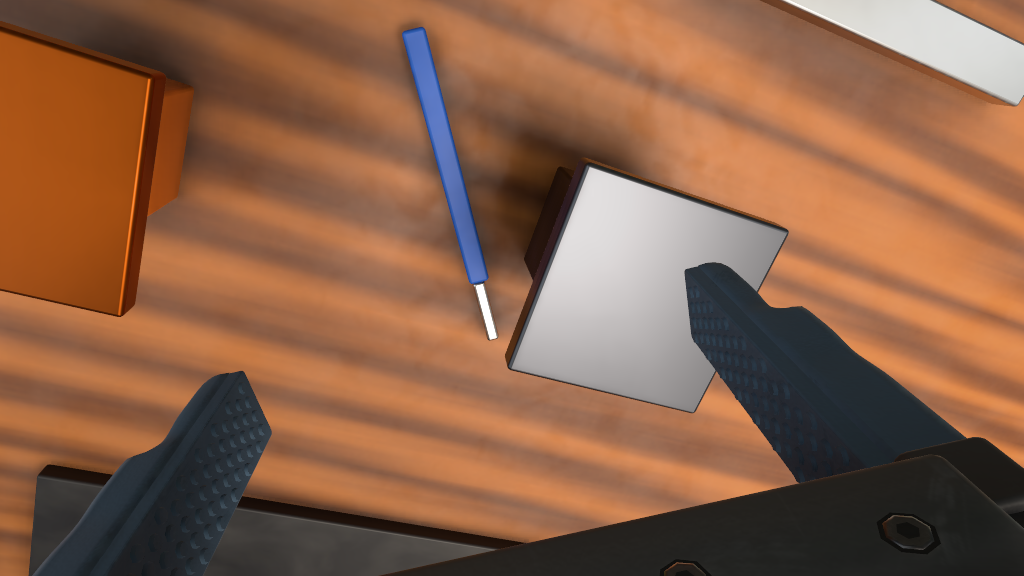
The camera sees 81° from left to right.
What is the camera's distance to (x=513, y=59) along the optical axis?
31.4cm

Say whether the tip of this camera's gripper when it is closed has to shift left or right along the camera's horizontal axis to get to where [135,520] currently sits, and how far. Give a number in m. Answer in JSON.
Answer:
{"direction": "left", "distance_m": 0.054}

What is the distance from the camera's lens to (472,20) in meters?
0.305

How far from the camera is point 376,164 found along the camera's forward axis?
1.070 feet

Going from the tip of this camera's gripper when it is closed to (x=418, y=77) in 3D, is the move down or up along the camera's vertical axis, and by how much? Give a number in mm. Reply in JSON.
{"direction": "up", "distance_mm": 123}

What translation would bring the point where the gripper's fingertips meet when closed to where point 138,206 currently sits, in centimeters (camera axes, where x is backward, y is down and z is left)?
(-7.0, -4.7, 12.8)

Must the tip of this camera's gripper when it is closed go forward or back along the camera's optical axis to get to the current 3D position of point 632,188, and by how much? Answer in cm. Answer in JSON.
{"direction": "forward", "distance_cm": 8.6}

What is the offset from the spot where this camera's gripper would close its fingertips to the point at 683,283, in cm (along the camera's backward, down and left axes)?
(-10.5, -1.8, -8.4)

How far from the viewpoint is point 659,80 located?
0.329 metres

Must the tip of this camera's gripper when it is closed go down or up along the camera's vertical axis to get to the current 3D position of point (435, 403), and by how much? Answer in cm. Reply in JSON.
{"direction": "down", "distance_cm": 5.9}

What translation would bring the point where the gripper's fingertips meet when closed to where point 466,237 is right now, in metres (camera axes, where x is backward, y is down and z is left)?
(-0.187, -0.045, 0.015)

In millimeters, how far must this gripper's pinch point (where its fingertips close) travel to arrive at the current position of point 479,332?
223

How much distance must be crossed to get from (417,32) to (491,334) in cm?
17.3

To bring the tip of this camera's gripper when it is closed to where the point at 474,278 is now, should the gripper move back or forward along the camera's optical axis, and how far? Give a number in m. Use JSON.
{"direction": "forward", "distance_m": 0.197}

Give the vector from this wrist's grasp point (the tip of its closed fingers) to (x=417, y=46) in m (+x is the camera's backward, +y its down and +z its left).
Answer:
(-0.145, -0.136, 0.037)

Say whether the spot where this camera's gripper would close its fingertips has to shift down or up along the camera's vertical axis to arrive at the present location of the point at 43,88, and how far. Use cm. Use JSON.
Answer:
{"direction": "up", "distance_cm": 8.4}

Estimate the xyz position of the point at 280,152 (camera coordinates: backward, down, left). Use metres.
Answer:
(-0.317, -0.072, 0.123)

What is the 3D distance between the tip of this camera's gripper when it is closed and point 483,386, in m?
0.243
